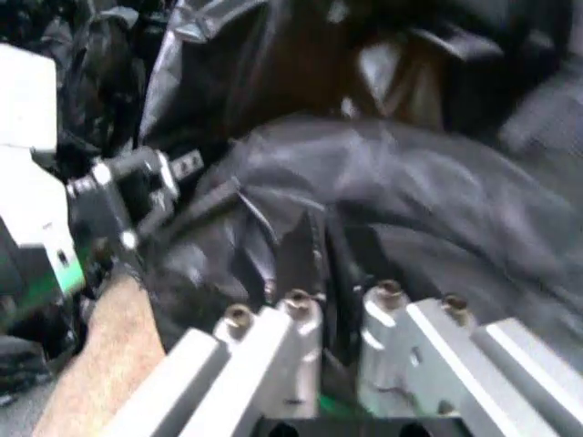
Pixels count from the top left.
Find the depth of pixel (127, 352).
(1) 57.6 cm
(2) 86.8 cm
(1) 57.6 cm
Let me know the depth of pixel (41, 153).
(1) 17.6 cm
(2) 9.2 cm
(3) 33.9 cm
(4) 65.3 cm
(1) 17.6 cm
Need the farther of pixel (61, 66) and pixel (27, 66) from the camera.
(1) pixel (27, 66)
(2) pixel (61, 66)
(2) pixel (61, 66)
Checking: how far is pixel (74, 136) from my camera right now?
(1) 337.9 cm
(2) 188.8 cm
(3) 105.5 cm
(4) 59.0 cm
(4) 59.0 cm
What's the depth of pixel (51, 37) in this frame?
(1) 225.5 cm
(2) 52.0 cm
(3) 469.3 cm
(4) 108.3 cm
(2) 52.0 cm
Could you tell me how far apart pixel (87, 46) and pixel (74, 136) really are?
(1) 23.7 cm
(2) 13.6 cm
(2) 13.6 cm
